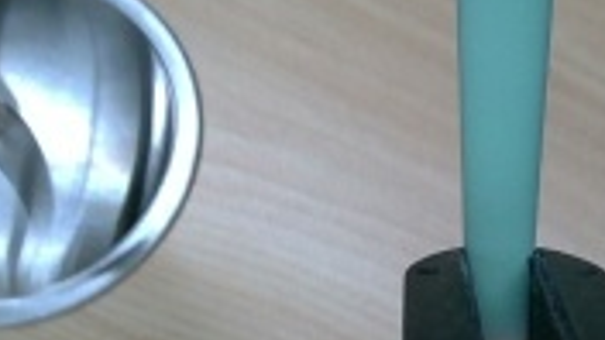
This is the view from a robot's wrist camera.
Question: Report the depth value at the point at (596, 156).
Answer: 10.8 inches

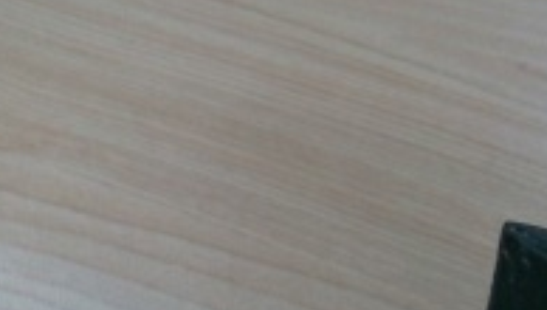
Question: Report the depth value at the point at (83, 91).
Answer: 7.5 inches

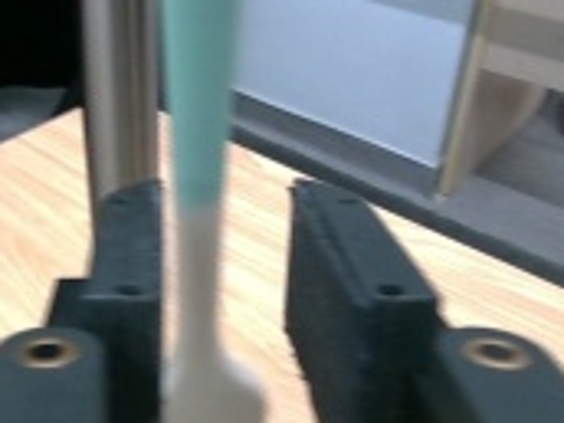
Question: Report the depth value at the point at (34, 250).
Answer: 21.3 inches

